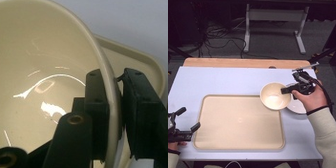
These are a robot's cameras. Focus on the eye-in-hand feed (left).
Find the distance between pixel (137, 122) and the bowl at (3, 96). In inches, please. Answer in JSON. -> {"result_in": 4.1}
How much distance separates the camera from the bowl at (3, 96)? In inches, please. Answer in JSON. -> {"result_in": 5.8}
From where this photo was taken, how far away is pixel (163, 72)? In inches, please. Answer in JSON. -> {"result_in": 8.5}
